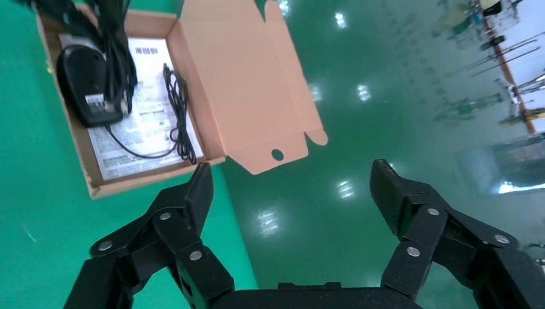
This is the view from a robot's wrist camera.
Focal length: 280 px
which one closer to camera, point (82, 152) or point (457, 223)? Return JSON.
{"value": "point (457, 223)"}
how about the mouse at (83, 84), is it farther than 30 inches from the camera
Return JSON.
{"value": false}
Which has the lower depth value, point (52, 288) or point (144, 174)? Return JSON.
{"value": "point (52, 288)"}
Give the depth of point (54, 172) relative to the camera. (in inches) Return JSON.
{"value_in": 13.0}
